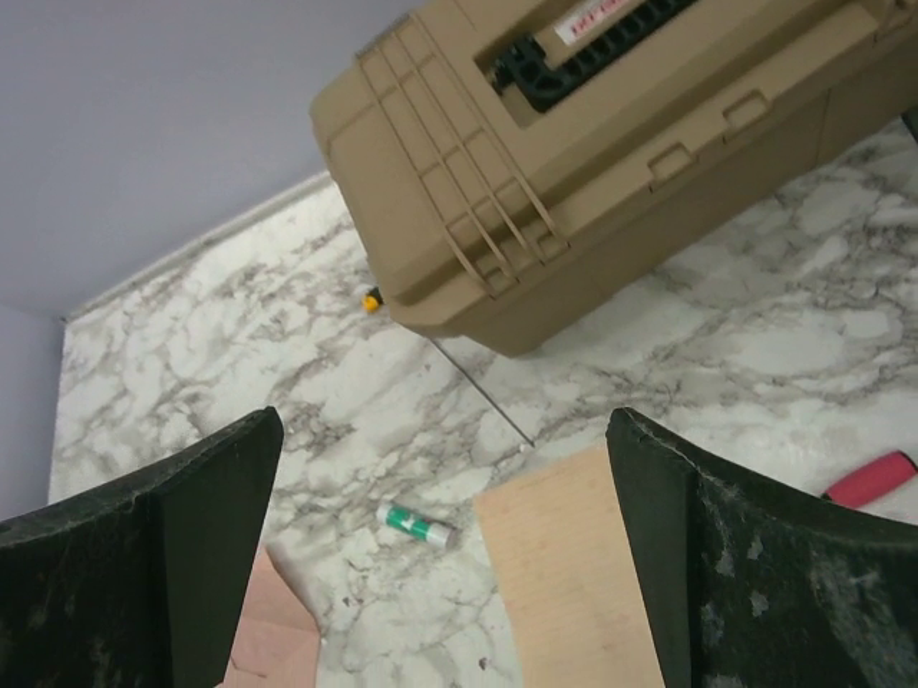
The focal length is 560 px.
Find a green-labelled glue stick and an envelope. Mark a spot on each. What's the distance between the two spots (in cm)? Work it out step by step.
Green-labelled glue stick: pixel (403, 519), depth ~ 52.9 cm
Envelope: pixel (276, 645), depth ~ 57.4 cm
Difference in the image plane ~ 20.0 cm
Depth difference = 57.4 - 52.9 = 4.5 cm
Distance = sqrt(difference in the image plane**2 + depth difference**2) = sqrt(20.0**2 + 4.5**2) = 20.5 cm
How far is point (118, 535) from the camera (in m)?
0.080
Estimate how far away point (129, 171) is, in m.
0.692
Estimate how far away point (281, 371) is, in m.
0.675
